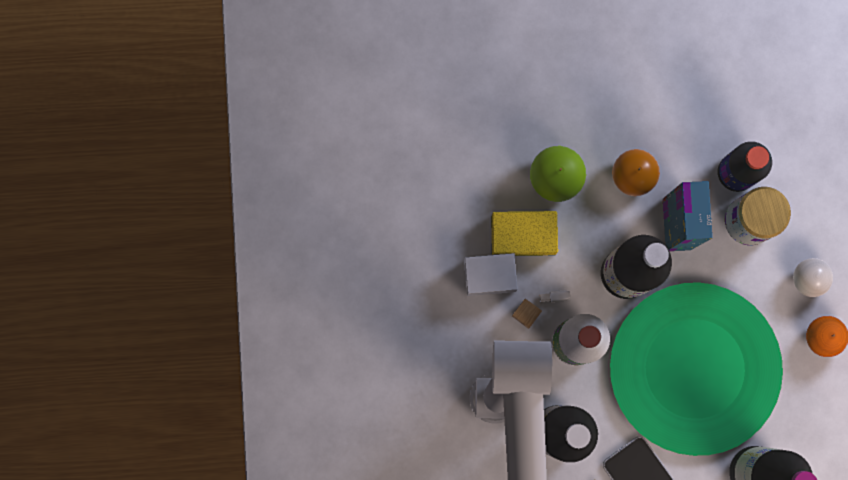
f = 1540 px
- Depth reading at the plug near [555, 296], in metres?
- The depth at the plug near [555, 296] is 2.26m.
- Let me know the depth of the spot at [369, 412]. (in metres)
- The camera is separated from the spot at [369, 412] by 2.25m.
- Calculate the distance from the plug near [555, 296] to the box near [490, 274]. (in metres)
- Going straight from the plug near [555, 296] to the box near [490, 274] covers 0.11m.
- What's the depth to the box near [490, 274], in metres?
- The range from the camera to the box near [490, 274] is 2.22m.
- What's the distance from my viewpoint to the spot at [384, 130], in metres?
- The z-distance from the camera to the spot at [384, 130] is 2.29m.
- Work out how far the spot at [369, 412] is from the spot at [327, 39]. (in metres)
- The estimated distance from the spot at [327, 39] to the spot at [369, 412] is 0.56m.
